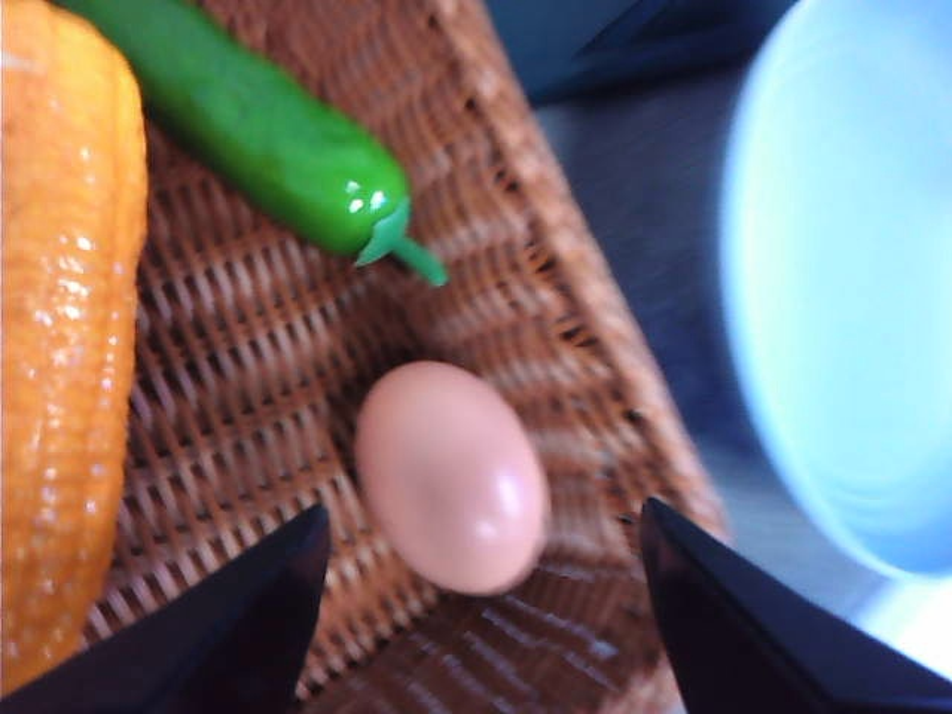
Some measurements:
> If arms enter from the left and right edges of the photo and the nearer arm always does the grasp, should the left arm take the yellow corn cob?
yes
> Starting from the middle of the photo, should the arm slide left or right to touch the yellow corn cob?
left
> With scissors working down from the picture's top, which of the egg near (454, 487) or the yellow corn cob do they reach first?
the yellow corn cob
